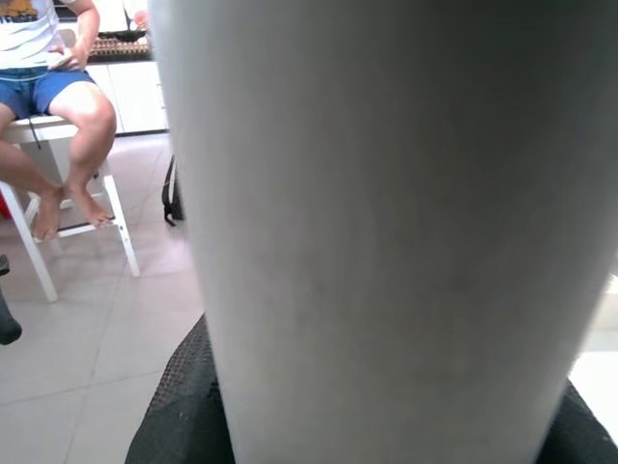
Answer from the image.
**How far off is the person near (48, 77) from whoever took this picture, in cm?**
118.6 centimeters

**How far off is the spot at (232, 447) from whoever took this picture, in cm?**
6.7 centimeters

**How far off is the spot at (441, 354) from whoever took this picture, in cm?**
5.4 centimeters

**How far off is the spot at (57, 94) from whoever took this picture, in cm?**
115.8 centimeters

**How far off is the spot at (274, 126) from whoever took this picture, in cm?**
4.5 centimeters

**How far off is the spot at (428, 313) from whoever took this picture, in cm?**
5.1 centimeters

